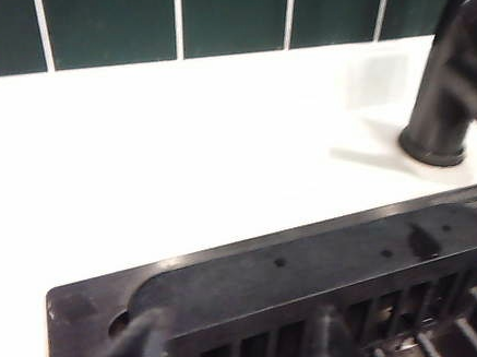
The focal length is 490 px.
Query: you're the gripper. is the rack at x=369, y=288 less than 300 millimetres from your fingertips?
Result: yes
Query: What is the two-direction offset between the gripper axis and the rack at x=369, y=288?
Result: 49 millimetres to the right, then 119 millimetres down
